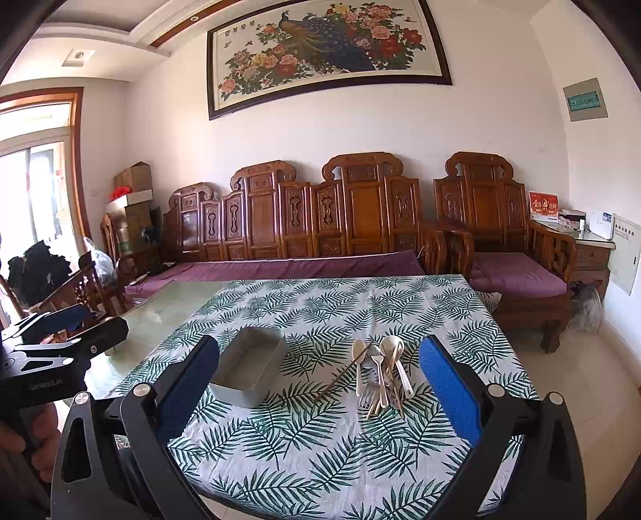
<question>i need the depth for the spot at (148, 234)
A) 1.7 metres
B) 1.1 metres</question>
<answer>A) 1.7 metres</answer>
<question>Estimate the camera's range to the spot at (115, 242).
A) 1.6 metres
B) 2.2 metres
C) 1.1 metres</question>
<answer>A) 1.6 metres</answer>
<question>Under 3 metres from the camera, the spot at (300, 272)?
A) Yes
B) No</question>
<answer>A) Yes</answer>
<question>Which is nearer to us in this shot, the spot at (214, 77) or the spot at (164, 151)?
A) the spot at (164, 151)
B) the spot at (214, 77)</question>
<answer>B) the spot at (214, 77)</answer>
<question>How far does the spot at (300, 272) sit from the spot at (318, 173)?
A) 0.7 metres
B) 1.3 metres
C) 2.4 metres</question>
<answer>A) 0.7 metres</answer>
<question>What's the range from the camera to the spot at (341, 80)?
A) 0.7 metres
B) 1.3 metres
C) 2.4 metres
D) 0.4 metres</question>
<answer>B) 1.3 metres</answer>
